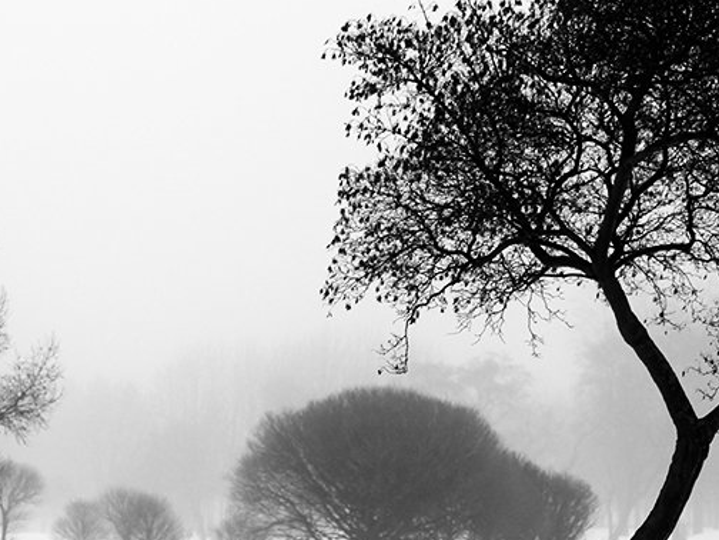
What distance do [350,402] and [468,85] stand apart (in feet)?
112

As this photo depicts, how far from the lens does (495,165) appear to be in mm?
13155

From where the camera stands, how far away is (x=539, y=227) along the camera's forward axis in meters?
13.5

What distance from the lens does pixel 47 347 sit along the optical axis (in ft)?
110

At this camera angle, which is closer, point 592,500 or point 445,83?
point 445,83

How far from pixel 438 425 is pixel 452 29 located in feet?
111

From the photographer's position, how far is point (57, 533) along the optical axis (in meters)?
72.2

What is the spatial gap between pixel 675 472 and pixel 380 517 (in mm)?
31906

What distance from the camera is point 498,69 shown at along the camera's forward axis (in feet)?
43.6

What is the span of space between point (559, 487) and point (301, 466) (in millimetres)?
10395

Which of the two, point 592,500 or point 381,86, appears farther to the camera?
point 592,500

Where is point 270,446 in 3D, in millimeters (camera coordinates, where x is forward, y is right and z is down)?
(46641, -3287, 6508)

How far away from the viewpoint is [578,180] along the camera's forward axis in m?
14.0

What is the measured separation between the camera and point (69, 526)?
68644mm

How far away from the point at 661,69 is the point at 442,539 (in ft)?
119

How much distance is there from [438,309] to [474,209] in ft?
5.57

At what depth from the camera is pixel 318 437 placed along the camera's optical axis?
45.5 m

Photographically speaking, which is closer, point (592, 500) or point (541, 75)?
point (541, 75)

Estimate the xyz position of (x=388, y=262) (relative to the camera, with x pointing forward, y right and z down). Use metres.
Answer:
(13.79, 0.32, -0.08)

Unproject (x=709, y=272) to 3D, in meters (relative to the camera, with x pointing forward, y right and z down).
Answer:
(14.74, 4.06, 0.03)

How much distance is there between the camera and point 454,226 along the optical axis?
44.7 ft
